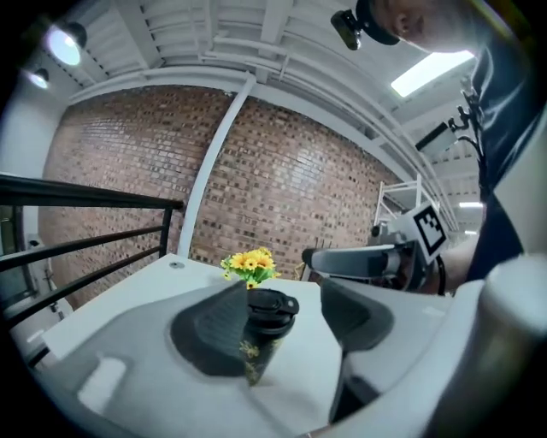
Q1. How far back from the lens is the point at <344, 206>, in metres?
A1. About 1.425 metres

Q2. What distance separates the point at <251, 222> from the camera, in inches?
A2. About 47.6 inches

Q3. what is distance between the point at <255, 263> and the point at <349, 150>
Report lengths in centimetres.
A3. About 175.4 centimetres

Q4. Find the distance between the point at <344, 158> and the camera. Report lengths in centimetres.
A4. About 141.2 centimetres

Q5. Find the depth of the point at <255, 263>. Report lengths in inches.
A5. About 15.1 inches

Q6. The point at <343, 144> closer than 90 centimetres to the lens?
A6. No

